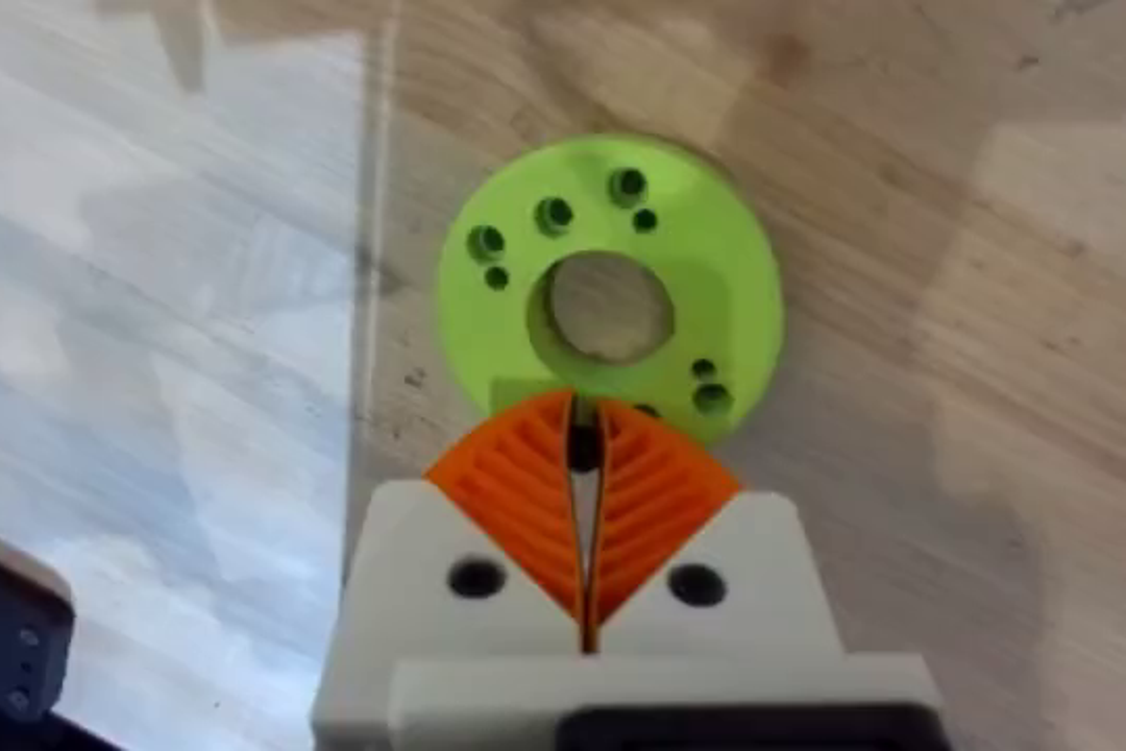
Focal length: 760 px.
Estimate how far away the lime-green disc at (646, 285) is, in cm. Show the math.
Real span ~ 9.1 cm
Edge pixels: (443, 258), (780, 304)
Span in the image = sqrt((780 - 443)**2 + (304 - 258)**2) = 340 px
Distance from the camera = focal length * real span / span in the image = 760 * 9.1 / 340 = 20.3 cm
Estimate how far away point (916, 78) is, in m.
0.174
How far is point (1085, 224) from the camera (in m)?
0.178
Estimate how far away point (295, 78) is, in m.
0.208
